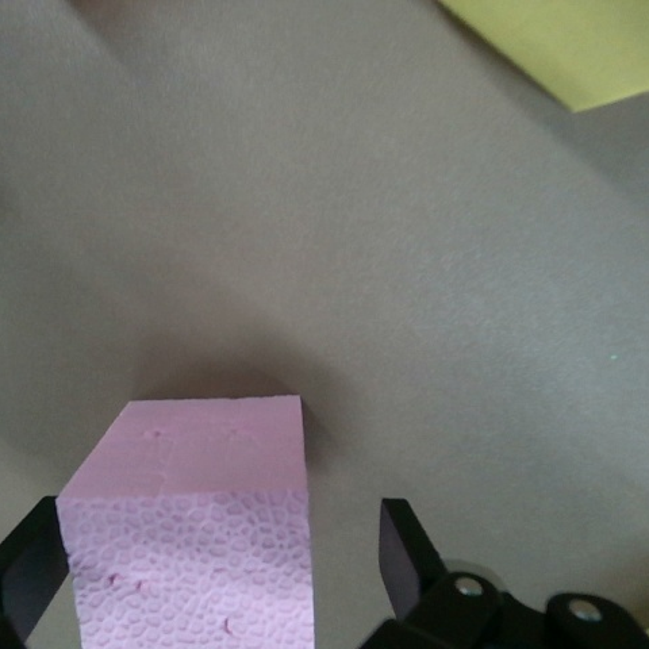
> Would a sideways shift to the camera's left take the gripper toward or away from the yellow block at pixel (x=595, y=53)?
Away from.
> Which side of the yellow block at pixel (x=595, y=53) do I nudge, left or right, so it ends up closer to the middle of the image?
Right.
